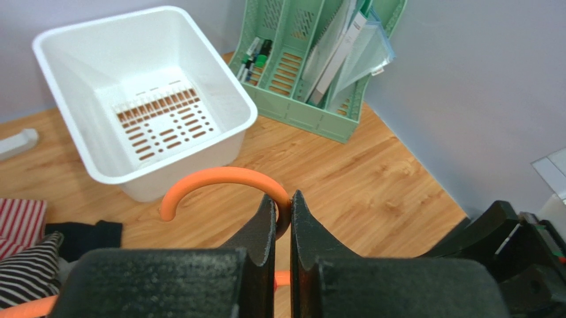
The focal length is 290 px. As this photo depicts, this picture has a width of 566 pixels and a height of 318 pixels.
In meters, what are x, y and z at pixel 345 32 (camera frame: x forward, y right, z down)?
(0.513, 0.105, -0.233)

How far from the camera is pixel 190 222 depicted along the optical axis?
0.56 m

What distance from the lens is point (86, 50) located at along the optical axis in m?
0.56

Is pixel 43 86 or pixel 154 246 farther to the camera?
pixel 43 86

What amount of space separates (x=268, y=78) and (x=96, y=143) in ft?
1.42

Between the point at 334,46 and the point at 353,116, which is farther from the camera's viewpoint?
the point at 353,116

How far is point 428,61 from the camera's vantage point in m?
0.64

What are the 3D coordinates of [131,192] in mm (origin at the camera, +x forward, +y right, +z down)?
(490, -268, 53)

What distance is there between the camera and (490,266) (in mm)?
233

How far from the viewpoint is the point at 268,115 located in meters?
0.71

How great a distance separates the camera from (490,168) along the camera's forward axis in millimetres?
627

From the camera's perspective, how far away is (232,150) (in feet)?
1.85

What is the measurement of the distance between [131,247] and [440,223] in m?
0.66

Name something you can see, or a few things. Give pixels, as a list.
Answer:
- orange plastic hanger [226, 175]

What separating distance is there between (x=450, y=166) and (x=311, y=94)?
1.270 feet

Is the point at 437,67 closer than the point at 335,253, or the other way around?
the point at 335,253

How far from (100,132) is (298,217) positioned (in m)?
0.58

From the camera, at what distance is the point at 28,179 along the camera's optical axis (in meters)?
0.55
